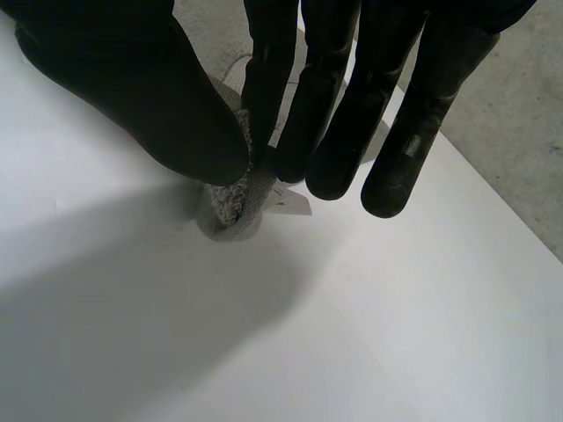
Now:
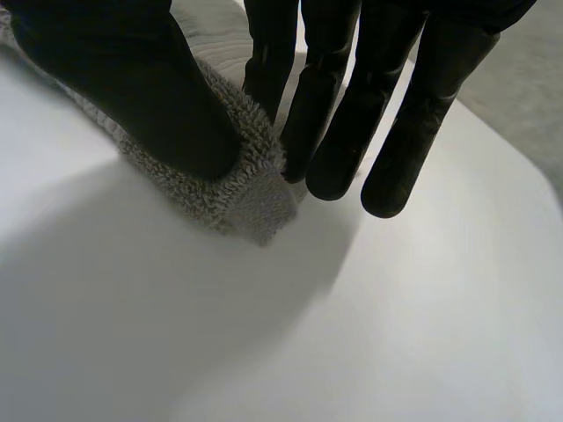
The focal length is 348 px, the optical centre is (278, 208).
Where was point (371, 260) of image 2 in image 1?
[446, 390]
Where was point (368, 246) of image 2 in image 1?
[444, 376]
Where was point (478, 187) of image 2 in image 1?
[532, 318]
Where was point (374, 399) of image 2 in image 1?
out of view
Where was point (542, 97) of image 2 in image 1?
out of view
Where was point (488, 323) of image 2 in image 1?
out of view
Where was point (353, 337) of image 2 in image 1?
out of view
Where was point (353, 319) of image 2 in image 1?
out of view
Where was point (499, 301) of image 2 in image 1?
out of view
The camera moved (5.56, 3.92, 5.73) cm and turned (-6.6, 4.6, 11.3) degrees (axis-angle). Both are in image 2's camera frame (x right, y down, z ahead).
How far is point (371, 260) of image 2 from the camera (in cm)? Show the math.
Same point in image 1: (446, 390)
Lens distortion: small
Without the rotation = (446, 390) rotated by (6.6, -4.6, -11.3) degrees = (432, 306)
Parallax in x = 432 - 371 = 61 px
Pixels from centre = 432 - 278 = 154 px
Depth = (focal length * move right - pixels from centre * move ahead) / parallax = (348 * 5.56 - 154 * 5.73) / 61 = (1934.88 - 882.42) / 61 = 1052.46 / 61 = 17.3 cm
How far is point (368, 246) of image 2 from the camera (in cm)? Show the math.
Same point in image 1: (444, 376)
Lens distortion: small
Without the rotation = (444, 376) rotated by (6.6, -4.6, -11.3) degrees = (428, 294)
Parallax in x = 428 - 368 = 60 px
Pixels from centre = 428 - 278 = 150 px
Depth = (focal length * move right - pixels from centre * move ahead) / parallax = (348 * 5.56 - 150 * 5.73) / 60 = (1934.88 - 859.5) / 60 = 1075.38 / 60 = 17.9 cm
